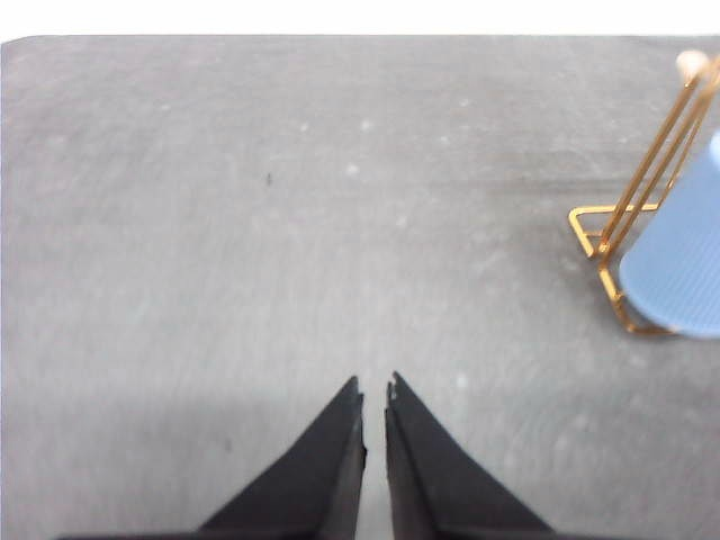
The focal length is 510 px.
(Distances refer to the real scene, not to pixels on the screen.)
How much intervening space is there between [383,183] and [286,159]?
98 mm

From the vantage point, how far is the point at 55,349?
0.35 m

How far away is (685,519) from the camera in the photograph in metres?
0.29

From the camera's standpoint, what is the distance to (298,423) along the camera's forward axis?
319 millimetres

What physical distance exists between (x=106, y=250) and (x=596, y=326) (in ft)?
1.25

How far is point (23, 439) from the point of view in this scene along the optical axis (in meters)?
0.31

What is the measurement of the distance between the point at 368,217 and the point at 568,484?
0.826ft

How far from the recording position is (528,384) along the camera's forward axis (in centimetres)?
34.2

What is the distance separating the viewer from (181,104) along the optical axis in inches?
21.58

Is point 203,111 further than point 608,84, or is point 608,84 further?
point 608,84

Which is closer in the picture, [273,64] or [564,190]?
[564,190]

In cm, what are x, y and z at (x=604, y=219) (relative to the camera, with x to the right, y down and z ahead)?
(20.1, -4.3, 44.9)

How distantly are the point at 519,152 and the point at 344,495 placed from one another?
47.3 cm

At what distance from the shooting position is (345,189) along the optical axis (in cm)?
46.6

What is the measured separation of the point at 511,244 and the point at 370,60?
327 millimetres

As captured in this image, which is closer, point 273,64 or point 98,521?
point 98,521

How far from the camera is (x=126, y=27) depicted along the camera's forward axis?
0.64 metres

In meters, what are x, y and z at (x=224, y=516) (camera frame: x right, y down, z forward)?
(-0.021, 0.035, 0.072)

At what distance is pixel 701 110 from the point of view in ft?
0.99

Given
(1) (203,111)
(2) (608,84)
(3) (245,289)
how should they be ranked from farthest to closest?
(2) (608,84) → (1) (203,111) → (3) (245,289)

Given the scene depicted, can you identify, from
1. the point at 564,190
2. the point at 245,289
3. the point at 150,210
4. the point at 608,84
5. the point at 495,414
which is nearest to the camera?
the point at 495,414

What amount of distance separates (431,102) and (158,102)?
0.965 feet

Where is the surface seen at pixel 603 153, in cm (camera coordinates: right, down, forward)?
(22.8, -11.5, 51.1)
